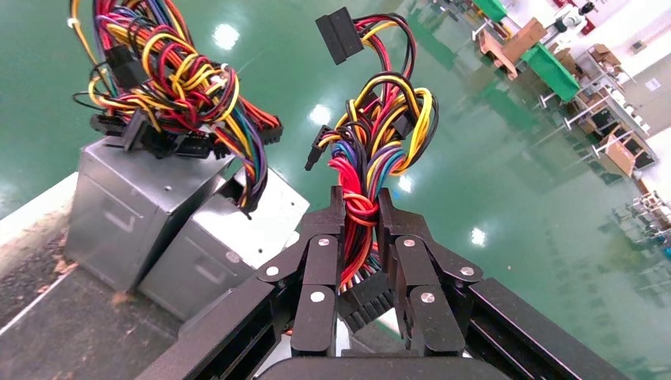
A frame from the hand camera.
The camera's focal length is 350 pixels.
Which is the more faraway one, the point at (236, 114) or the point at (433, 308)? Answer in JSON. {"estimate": "point at (236, 114)"}
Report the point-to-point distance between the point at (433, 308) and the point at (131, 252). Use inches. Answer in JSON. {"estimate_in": 10.2}
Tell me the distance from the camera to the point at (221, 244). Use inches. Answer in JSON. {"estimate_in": 10.0}
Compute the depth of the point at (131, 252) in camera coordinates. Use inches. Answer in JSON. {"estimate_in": 10.5}
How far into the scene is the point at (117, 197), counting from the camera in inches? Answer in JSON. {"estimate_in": 9.1}
